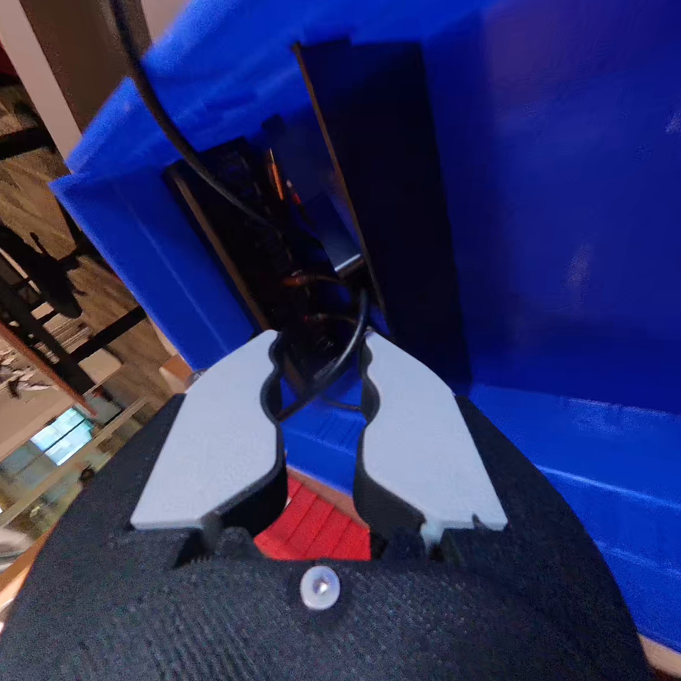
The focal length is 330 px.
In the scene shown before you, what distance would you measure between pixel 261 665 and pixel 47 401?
543.4cm

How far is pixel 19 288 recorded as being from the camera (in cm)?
217.0

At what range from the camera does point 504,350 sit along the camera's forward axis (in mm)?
201

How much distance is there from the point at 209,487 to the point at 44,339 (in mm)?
1949

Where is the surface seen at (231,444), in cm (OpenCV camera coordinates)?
(-2.6, 2.5, 7.5)

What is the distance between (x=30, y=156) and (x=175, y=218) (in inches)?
112.30

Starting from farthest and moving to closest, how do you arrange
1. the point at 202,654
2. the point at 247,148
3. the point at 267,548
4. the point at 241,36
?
the point at 267,548 → the point at 247,148 → the point at 241,36 → the point at 202,654

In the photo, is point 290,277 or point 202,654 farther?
point 290,277

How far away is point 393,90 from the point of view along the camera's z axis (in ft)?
0.403

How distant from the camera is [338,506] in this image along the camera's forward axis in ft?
1.717

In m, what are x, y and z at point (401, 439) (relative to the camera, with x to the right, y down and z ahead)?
(0.014, 0.024, 0.080)

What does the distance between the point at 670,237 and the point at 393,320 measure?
0.106m

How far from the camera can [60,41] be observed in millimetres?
242

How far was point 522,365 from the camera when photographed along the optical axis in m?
0.200

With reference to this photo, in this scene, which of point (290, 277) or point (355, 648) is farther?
point (290, 277)

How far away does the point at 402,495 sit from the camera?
66 millimetres

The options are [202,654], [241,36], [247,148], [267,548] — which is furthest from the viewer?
[267,548]

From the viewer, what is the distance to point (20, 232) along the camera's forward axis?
10.456 feet

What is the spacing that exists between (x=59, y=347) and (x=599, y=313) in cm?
199.7

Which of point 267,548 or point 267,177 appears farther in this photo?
point 267,548

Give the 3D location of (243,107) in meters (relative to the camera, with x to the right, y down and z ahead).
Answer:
(-0.039, -0.092, 0.137)

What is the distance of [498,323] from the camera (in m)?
0.192

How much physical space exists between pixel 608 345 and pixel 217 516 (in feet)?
0.619
